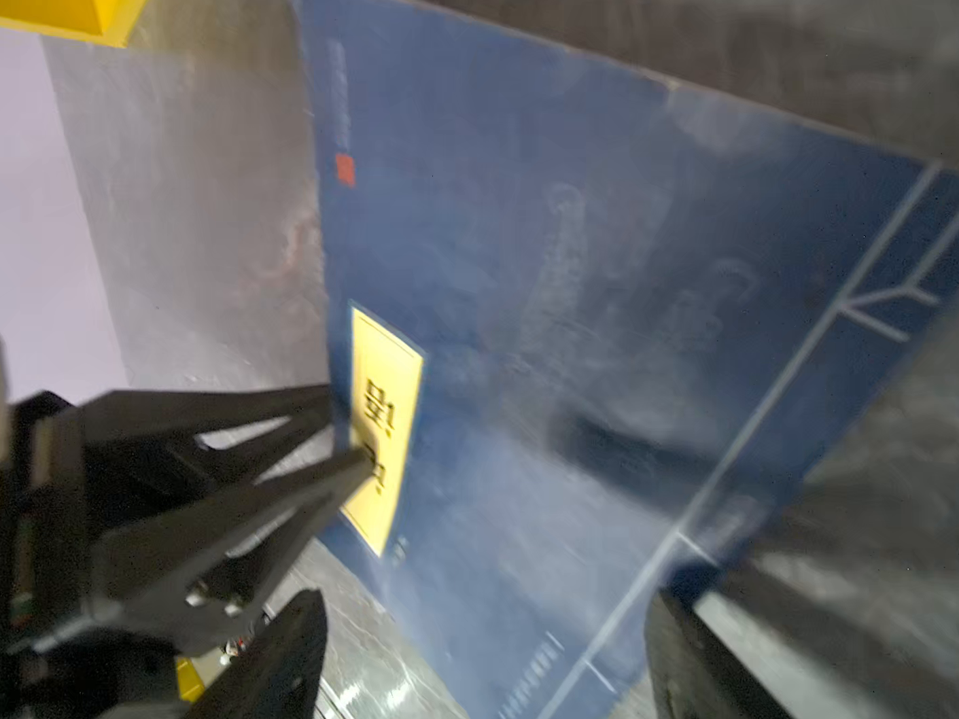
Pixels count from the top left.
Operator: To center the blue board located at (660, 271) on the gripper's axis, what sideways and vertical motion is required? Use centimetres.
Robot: Move the gripper 3.3 centimetres to the right and 6.3 centimetres up.
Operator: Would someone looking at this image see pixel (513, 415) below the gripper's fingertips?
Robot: No.
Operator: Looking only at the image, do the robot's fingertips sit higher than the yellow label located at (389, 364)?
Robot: No.
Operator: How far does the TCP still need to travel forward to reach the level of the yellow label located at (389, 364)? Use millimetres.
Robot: Estimated 64 millimetres.
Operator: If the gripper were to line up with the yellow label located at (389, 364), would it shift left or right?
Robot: Left!
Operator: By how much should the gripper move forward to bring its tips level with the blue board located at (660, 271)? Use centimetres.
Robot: 1.7 centimetres along the approach axis.
